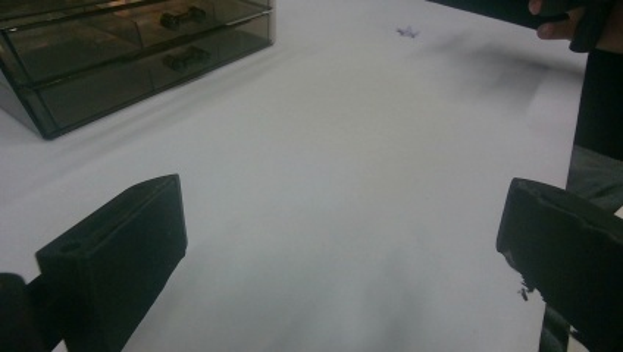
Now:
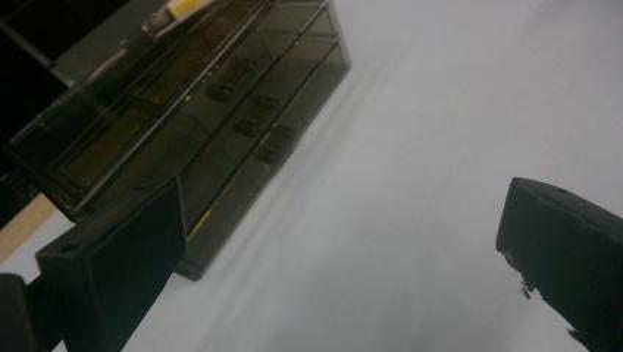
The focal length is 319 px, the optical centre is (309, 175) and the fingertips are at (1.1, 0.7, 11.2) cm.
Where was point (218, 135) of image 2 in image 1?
[136, 5]
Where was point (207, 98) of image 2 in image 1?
out of view
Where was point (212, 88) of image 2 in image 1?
out of view
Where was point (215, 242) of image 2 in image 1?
[86, 112]
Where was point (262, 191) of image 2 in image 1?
[157, 93]
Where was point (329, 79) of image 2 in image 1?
[252, 41]
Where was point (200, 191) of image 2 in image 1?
[78, 41]
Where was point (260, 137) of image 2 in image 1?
[176, 40]
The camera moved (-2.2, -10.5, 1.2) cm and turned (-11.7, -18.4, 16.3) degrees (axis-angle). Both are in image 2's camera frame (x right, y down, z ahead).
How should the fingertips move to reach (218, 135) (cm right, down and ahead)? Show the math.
Same point in image 1: (136, 5)
Lens distortion: small
With the camera's turn undone = (136, 5) rotated by (11.7, 18.4, -16.3) degrees = (193, -14)
Parallax in y = -14 - 135 = -149 px
Pixels from centre = -14 - 175 = -189 px
Depth = (focal length * move down - pixels from centre * move ahead) / parallax = (319 * (-10.5) - (-189) * 1.2) / (-149) = (-3349.5 - (-226.8)) / (-149) = -3122.7 / (-149) = 21.0 cm
Right of the camera = (x - centre x) * depth / focal length = (218 - 309) * 21.0 / 319 = -6.0 cm
Down from the camera = (y - centre y) * depth / focal length = (135 - 175) * 21.0 / 319 = -2.6 cm
From the fingertips = (right, down, depth) - fingertips = (-6.0, -2.6, 21.0) - (1.1, 0.7, 11.2) = (-7.1, -3.3, 9.8) cm
Would the fingertips close on that exact spot? no
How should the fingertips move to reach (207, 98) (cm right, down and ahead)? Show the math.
Same point in image 1: out of view, so can't triangulate
Depth by eye ≈ 19.6 cm
Right of the camera = (x - centre x) * depth / focal length = (207 - 309) * 19.6 / 319 = -6.3 cm
Down from the camera = (y - centre y) * depth / focal length = (98 - 175) * 19.6 / 319 = -4.7 cm
From the fingertips = (right, down, depth) - fingertips = (-6.3, -4.7, 19.6) - (1.1, 0.7, 11.2) = (-7.4, -5.4, 8.4) cm
Would the fingertips close on that exact spot? no
